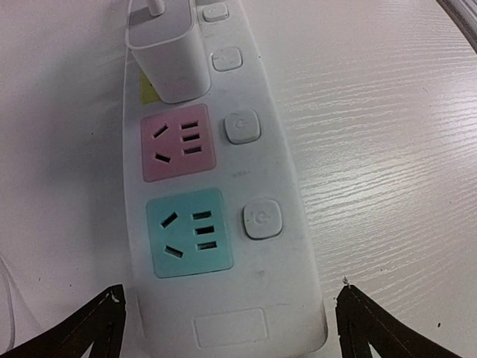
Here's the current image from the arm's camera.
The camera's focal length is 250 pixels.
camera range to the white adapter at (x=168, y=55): 87mm.
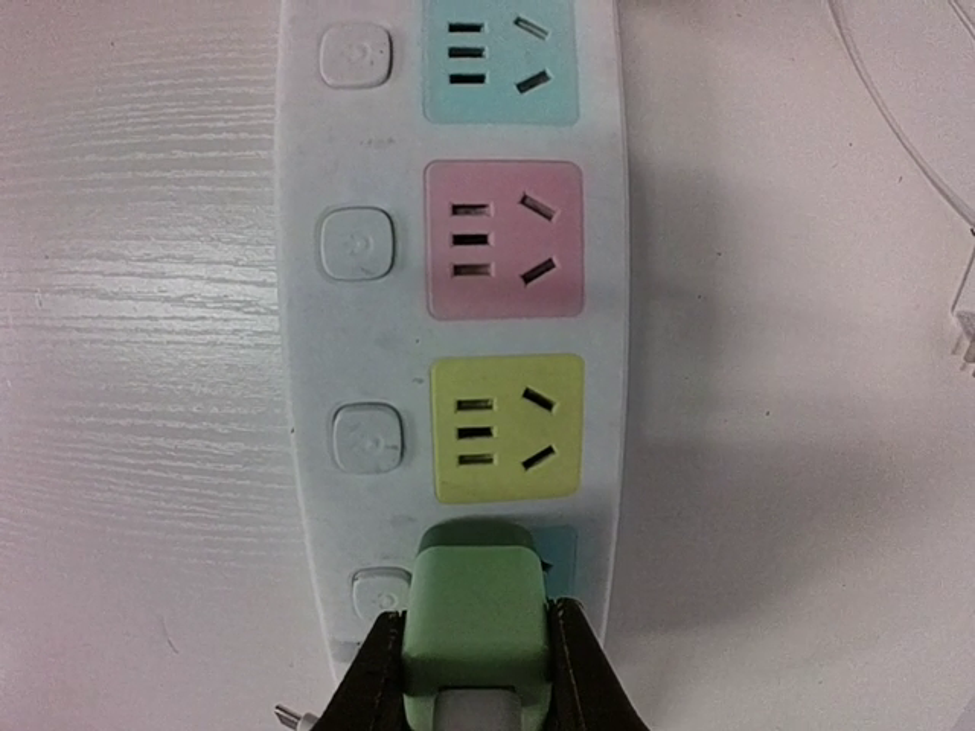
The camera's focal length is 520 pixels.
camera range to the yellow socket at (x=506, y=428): 115mm.
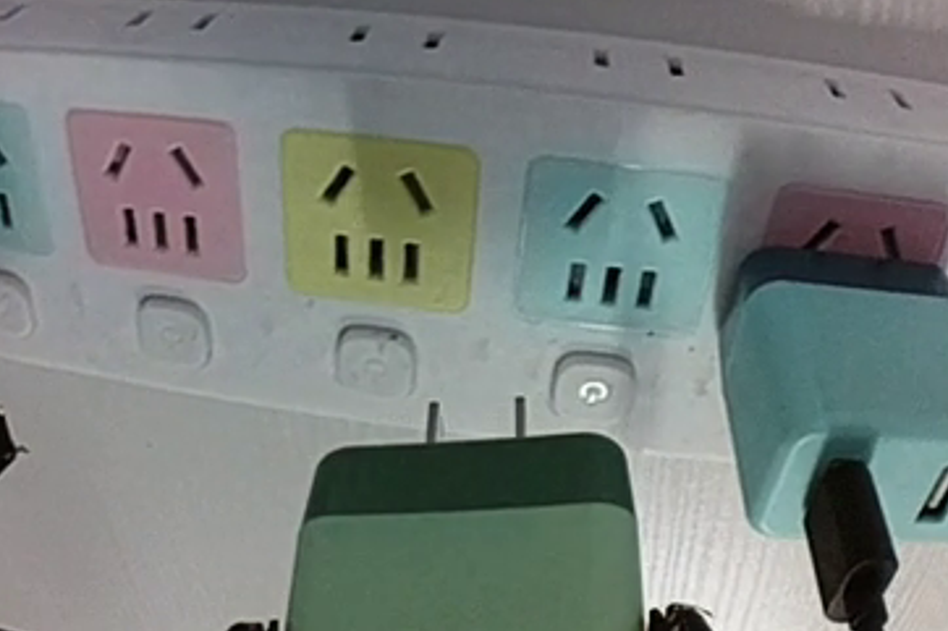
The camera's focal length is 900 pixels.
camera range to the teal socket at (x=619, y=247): 156mm.
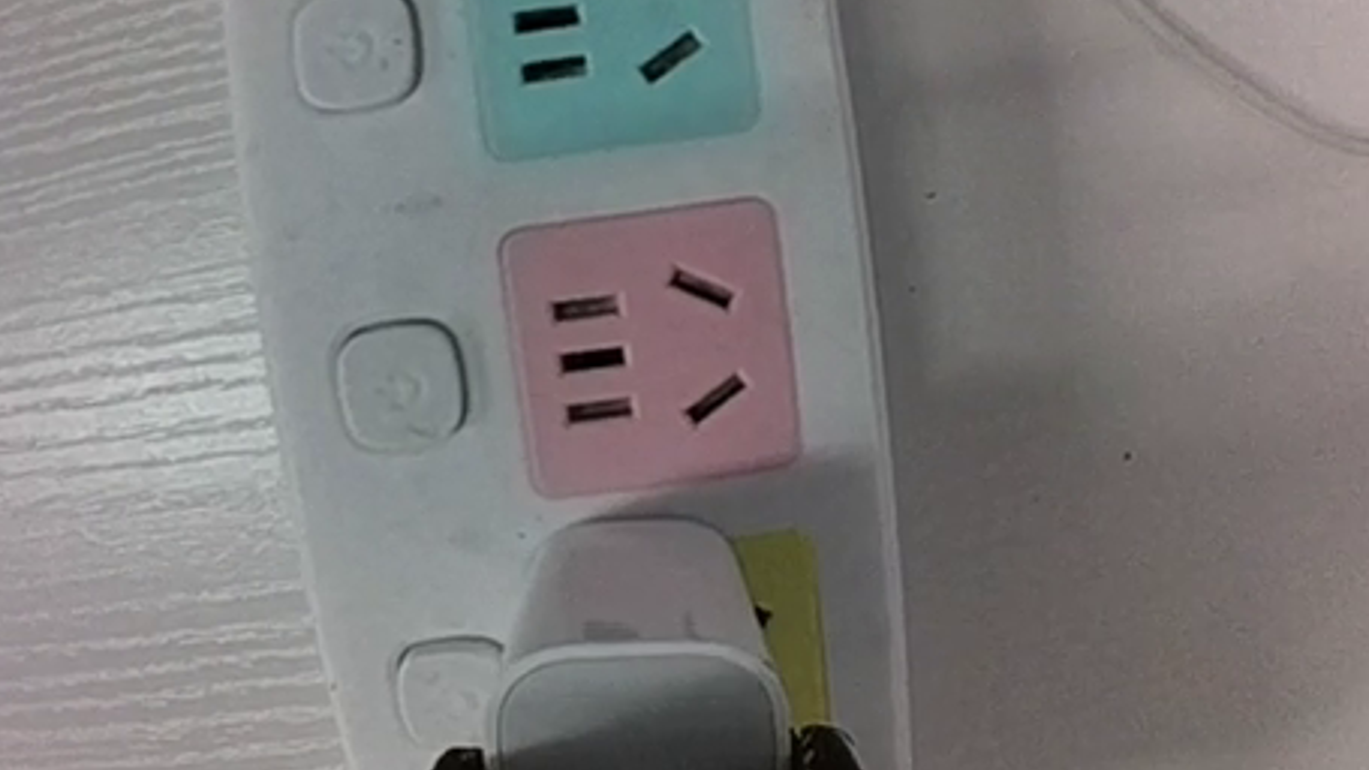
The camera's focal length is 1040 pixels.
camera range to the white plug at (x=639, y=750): 88mm.
